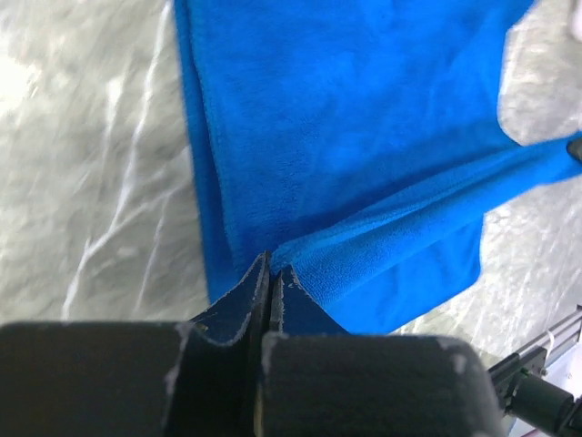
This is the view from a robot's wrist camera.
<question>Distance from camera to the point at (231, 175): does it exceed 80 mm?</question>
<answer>Yes.</answer>
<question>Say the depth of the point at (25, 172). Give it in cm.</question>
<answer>Roughly 14.0 cm.</answer>
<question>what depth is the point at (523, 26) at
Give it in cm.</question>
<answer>About 33.5 cm from the camera.</answer>
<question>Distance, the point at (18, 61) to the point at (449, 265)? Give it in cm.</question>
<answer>Best guess: 33.6 cm.</answer>
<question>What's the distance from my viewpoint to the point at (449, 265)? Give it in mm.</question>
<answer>331 mm.</answer>
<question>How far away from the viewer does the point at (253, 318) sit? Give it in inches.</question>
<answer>Depth: 3.3 in.</answer>
